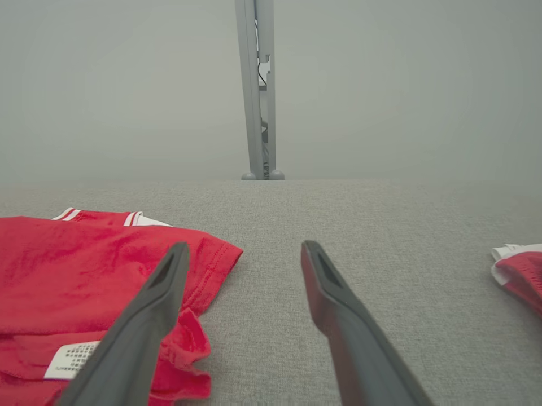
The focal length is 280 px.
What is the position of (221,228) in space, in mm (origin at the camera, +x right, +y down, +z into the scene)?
(-57, 28, 309)

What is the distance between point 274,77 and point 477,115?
1.435 feet

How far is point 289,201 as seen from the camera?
1.194 feet

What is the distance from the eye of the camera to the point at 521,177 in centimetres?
70.4

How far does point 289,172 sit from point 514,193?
455mm

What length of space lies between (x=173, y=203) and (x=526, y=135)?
0.754m

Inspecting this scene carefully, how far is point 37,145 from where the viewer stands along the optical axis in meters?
0.717

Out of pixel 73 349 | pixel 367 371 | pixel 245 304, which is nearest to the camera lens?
pixel 367 371

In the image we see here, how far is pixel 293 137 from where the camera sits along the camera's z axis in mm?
694

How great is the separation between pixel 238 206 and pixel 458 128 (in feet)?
1.842

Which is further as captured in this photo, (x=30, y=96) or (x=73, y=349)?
(x=30, y=96)

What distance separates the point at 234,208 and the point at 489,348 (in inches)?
10.55

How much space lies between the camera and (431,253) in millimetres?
271

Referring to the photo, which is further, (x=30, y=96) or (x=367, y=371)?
(x=30, y=96)

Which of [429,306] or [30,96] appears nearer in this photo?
[429,306]

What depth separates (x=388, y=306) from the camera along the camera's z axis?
21.8 centimetres

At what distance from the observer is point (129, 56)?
23.59 inches

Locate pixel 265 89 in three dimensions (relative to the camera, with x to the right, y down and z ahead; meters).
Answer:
(-0.014, -0.251, 0.642)

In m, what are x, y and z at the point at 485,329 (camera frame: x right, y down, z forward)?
(0.152, 0.090, 0.202)

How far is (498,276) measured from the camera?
0.232 m

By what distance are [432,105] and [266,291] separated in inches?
23.57

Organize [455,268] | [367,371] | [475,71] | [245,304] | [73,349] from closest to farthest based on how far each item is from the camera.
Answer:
1. [367,371]
2. [73,349]
3. [245,304]
4. [455,268]
5. [475,71]

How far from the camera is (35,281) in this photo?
0.197 m
